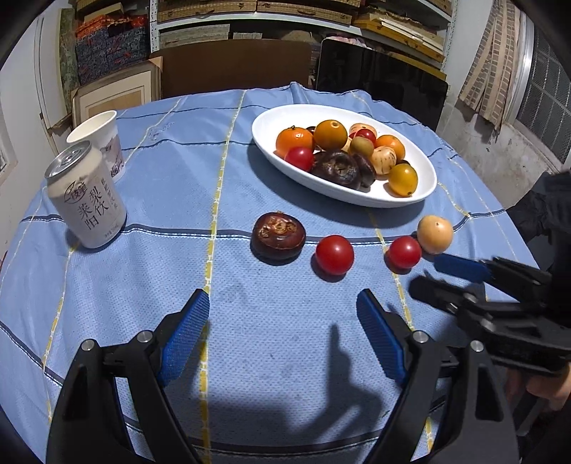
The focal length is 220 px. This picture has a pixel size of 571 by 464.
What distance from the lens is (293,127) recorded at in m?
0.23

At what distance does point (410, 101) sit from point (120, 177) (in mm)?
1922

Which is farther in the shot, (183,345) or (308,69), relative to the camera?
(308,69)

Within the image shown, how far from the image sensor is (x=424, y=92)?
3.404 feet

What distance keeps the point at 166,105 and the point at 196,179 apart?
350mm

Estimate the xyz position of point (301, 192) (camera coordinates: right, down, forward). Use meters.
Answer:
(0.021, -0.045, 0.231)

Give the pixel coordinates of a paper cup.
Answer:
(98, 139)

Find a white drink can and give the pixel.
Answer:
(86, 195)

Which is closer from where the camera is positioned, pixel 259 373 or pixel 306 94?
pixel 259 373

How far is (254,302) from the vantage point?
152 millimetres

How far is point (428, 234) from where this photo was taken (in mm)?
184

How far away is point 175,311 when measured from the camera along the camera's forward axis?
13.9cm

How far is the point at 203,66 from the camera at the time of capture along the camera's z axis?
87.3 centimetres

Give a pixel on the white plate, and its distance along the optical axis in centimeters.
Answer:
[271,121], 28.8 centimeters

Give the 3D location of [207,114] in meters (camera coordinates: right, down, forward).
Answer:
(-0.145, -0.234, 0.361)

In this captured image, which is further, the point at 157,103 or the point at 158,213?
the point at 157,103

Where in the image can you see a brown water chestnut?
[277, 236]

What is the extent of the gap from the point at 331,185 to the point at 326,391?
0.534 feet

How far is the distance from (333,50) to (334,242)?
11.291 feet

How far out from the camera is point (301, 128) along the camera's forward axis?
0.757ft

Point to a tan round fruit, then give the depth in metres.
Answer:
[434,235], 0.179 metres

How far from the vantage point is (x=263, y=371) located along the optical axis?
0.401ft
